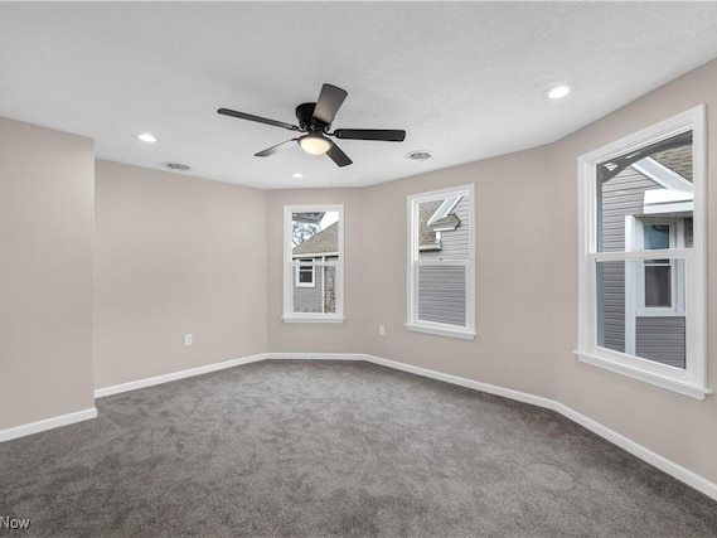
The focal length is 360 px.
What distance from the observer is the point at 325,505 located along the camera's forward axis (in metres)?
1.98

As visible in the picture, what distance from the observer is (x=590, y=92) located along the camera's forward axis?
92.0 inches

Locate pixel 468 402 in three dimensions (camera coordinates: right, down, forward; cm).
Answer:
(107, 130, 347)

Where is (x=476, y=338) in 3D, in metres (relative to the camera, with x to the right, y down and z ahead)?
(1.29, 0.75, 3.86)

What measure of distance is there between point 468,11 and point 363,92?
849 mm

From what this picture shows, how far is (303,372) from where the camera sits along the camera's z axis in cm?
446

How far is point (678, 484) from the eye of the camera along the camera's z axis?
213 centimetres

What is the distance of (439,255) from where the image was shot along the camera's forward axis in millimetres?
4596

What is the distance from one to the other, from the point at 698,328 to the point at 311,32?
106 inches

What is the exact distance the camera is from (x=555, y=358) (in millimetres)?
3292

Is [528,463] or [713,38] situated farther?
[528,463]

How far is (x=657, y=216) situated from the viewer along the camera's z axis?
2517 millimetres

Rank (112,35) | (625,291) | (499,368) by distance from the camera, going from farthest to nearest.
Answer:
1. (499,368)
2. (625,291)
3. (112,35)

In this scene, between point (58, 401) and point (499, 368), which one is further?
point (499, 368)

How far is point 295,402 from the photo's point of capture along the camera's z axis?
3.49 meters

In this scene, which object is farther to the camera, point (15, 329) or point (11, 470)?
point (15, 329)

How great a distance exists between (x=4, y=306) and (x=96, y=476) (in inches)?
60.2

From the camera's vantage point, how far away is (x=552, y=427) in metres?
2.92

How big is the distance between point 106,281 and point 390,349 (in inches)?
131

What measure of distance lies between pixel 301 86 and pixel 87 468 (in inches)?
112

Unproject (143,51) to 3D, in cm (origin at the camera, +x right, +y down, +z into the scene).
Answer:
(-114, -115, 191)

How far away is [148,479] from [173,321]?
2.30 meters

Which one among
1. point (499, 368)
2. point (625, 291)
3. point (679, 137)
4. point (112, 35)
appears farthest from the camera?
point (499, 368)
